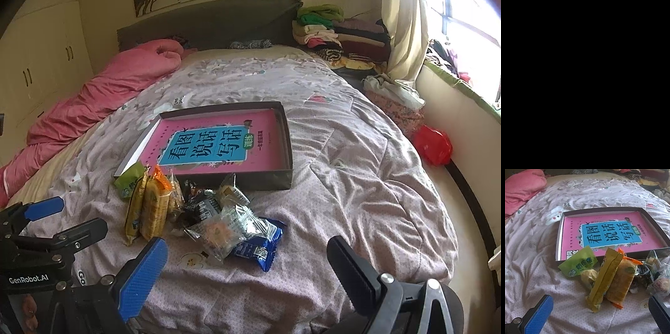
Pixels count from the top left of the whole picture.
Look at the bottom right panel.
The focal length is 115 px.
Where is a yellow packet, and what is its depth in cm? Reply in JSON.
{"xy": [603, 282], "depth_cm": 19.3}
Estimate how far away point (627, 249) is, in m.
0.292
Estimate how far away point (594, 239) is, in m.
0.315
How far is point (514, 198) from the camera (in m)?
0.476
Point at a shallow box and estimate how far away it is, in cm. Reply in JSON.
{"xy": [641, 232], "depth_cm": 34.3}
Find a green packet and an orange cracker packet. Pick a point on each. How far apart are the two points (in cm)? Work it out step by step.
Green packet: at (579, 264), depth ≈ 23.3 cm
Orange cracker packet: at (620, 282), depth ≈ 19.3 cm
Difference across the image ≈ 8.6 cm
Depth difference = 23.3 - 19.3 = 4.0 cm
Straight-line distance = √(difference across the image² + depth difference²) = √(8.6² + 4.0²) = 9.5 cm
